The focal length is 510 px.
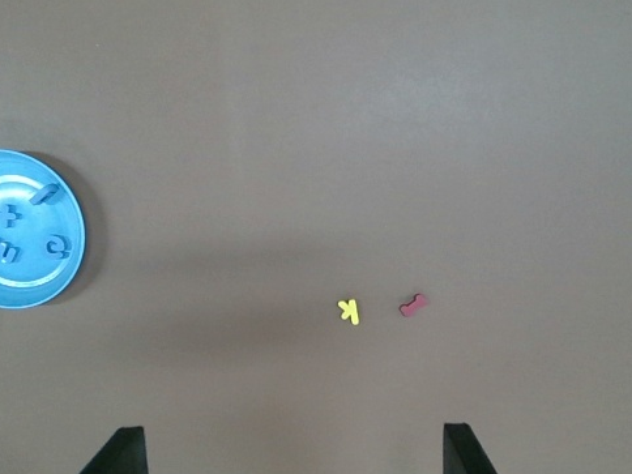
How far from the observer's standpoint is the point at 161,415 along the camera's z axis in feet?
2.237

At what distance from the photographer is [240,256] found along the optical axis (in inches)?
25.33

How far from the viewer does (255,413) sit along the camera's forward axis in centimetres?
67.5

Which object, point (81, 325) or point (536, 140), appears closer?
point (536, 140)

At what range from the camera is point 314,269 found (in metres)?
0.641

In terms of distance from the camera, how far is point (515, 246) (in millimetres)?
625

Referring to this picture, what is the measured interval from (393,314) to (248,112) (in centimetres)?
30.9

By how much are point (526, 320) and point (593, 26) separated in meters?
0.361

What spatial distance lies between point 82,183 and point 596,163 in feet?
2.078

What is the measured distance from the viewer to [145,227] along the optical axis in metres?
0.644

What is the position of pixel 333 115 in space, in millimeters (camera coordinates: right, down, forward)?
(21, -146, 612)

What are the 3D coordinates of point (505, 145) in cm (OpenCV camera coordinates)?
(23.0, -11.0, 60.7)

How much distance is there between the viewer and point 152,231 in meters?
0.644

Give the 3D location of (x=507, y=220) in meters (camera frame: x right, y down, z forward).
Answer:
(0.237, -0.021, 0.621)

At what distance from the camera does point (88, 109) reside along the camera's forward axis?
625 mm

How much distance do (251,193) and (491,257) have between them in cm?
31.1

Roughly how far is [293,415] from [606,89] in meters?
0.566

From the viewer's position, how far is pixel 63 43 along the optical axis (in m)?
0.615

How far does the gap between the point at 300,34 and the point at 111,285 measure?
393mm
